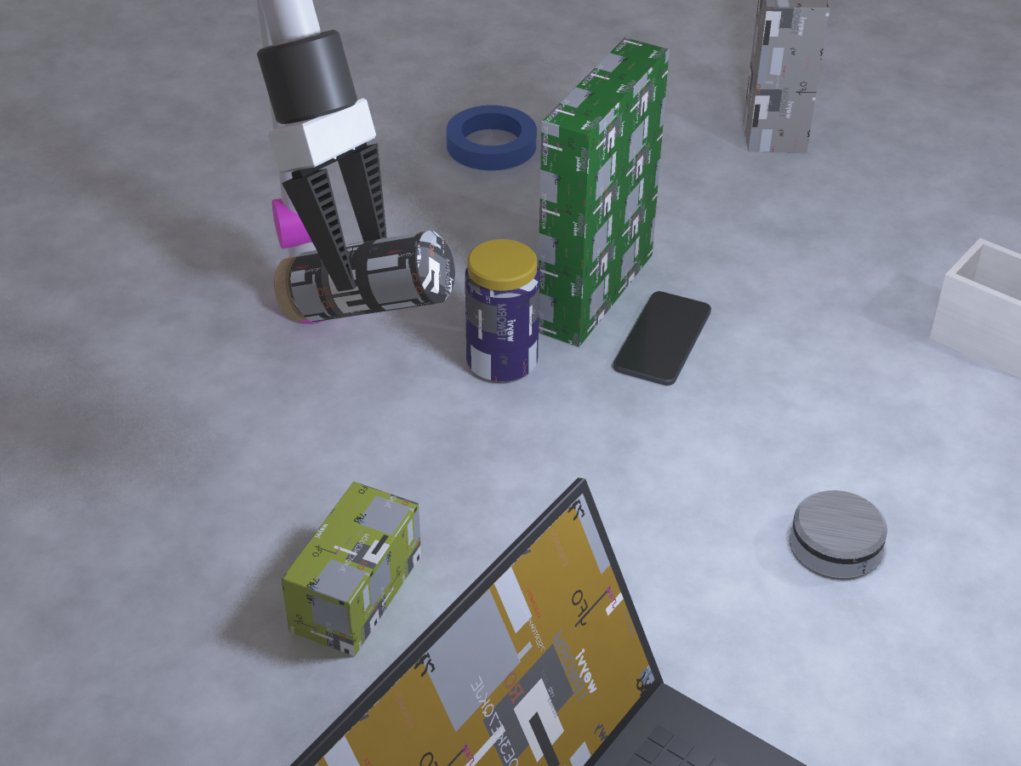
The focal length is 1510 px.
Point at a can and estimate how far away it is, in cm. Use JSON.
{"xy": [838, 534], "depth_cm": 137.7}
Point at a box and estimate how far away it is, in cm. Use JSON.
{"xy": [352, 568], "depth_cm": 129.5}
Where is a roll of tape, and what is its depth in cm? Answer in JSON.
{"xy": [491, 153], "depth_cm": 186.0}
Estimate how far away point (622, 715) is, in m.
1.24
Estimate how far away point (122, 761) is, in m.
1.23
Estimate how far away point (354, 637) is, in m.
1.30
